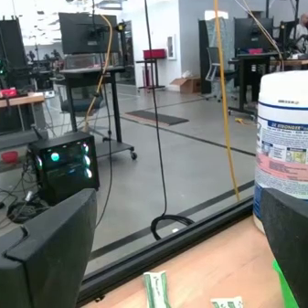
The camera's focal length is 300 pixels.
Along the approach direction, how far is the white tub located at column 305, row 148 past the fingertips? ~8.3 in
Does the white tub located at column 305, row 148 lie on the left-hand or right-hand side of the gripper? right
